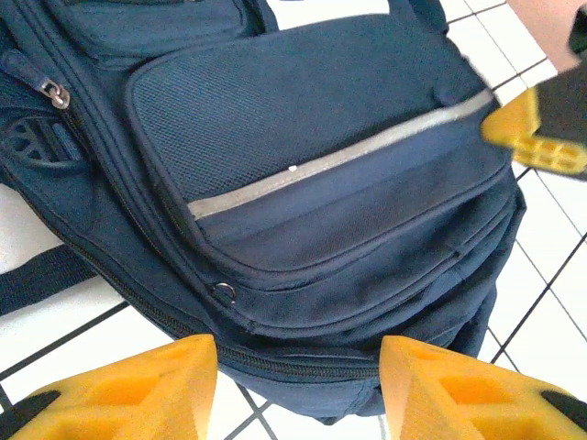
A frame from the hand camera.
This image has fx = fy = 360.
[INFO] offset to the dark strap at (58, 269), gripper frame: Left: 13.1 centimetres; down: 4.0 centimetres; forward: 9.7 centimetres.
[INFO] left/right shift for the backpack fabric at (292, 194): Left: 0.2 centimetres.
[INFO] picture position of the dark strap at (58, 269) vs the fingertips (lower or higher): Higher.
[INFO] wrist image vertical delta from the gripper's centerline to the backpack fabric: Up: 0.4 centimetres.
